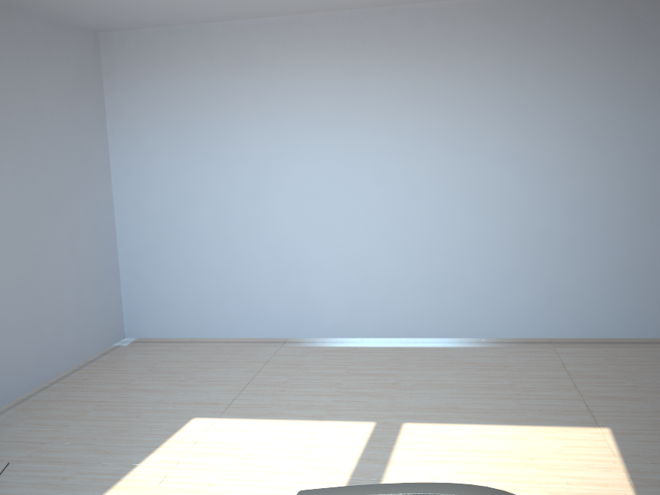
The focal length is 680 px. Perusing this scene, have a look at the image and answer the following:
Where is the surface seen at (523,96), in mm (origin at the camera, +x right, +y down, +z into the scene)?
(1616, -1260, 5693)

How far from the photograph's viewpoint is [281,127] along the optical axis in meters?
6.07

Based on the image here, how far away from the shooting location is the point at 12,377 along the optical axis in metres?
4.87

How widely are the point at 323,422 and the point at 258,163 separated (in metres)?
2.70

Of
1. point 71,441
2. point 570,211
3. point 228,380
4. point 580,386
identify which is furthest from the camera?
point 570,211

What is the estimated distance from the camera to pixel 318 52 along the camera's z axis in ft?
19.5

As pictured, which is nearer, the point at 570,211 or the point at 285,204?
the point at 570,211

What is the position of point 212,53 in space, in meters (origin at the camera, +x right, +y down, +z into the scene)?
(-1.06, -1.74, 6.09)

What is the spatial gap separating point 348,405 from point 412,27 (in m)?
3.22

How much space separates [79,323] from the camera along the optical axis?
19.0 ft

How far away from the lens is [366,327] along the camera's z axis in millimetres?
6176

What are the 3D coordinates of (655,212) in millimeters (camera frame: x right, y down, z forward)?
(2688, -287, 5640)

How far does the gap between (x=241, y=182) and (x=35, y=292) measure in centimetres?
201

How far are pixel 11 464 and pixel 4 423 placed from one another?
76 centimetres

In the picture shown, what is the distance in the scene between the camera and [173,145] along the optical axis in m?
6.26

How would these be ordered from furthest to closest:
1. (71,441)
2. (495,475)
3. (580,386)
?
1. (580,386)
2. (71,441)
3. (495,475)

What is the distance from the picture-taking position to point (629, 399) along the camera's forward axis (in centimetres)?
448

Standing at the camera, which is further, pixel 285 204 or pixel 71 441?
pixel 285 204

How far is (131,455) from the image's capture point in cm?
393

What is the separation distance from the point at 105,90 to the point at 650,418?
5.23 metres

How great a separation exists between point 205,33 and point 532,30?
282 cm

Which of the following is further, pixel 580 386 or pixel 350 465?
pixel 580 386

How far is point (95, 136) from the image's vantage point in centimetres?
612
